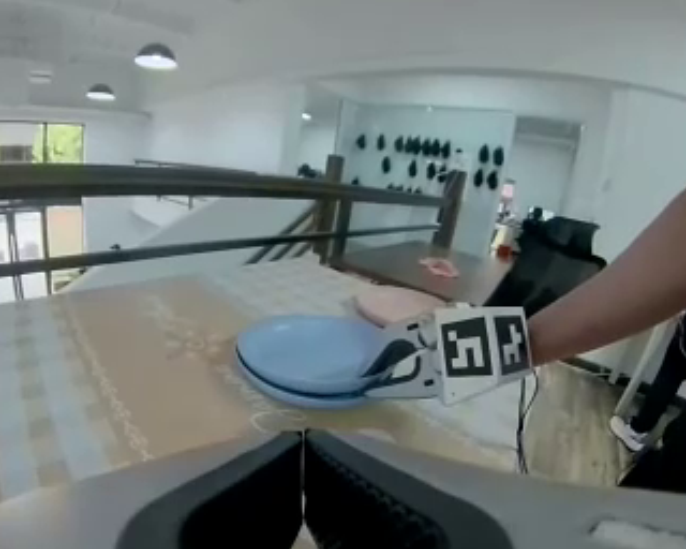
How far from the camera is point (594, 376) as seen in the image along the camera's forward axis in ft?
7.312

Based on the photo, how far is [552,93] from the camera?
305.8 centimetres

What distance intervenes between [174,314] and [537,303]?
1.483 metres

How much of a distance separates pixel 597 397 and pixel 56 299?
2869 millimetres

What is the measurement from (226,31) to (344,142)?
8.098 ft

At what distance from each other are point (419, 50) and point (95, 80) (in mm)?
5449

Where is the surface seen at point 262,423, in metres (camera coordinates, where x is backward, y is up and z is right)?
(-0.369, -0.184, -0.095)

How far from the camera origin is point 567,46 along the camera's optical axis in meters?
2.045

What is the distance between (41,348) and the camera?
372 millimetres

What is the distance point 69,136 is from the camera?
4374 millimetres

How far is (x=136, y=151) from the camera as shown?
207.38 inches

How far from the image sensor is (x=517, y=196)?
4.079 m

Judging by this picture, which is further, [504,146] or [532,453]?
[504,146]

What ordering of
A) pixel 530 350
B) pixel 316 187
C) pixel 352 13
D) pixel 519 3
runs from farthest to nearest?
pixel 352 13
pixel 519 3
pixel 316 187
pixel 530 350

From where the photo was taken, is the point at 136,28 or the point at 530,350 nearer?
the point at 530,350

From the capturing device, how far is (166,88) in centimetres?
489.3

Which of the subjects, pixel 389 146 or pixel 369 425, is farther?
pixel 389 146

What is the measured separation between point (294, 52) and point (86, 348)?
13.461ft

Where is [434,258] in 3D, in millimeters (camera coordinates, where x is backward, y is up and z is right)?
(-1647, 81, 466)

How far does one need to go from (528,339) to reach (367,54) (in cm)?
356.5

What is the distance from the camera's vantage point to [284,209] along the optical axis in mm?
2917

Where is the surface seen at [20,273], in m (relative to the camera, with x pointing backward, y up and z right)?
(-0.537, -0.001, -0.734)

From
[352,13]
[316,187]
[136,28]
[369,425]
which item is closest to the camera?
[369,425]
